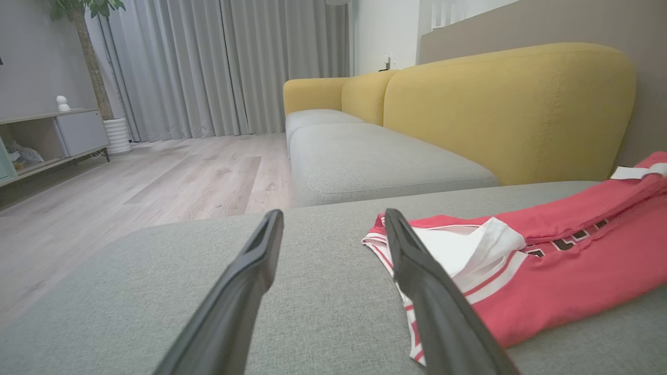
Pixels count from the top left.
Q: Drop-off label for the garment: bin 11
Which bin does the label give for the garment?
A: Bin 11
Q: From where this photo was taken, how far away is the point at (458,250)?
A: 0.8 feet
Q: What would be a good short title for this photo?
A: Living room from a gripper's view
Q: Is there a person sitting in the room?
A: No, nobody is in view.
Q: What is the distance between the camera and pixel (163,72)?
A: 10.2 feet
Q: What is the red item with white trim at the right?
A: It looks like a piece of clothing, such as a jersey.
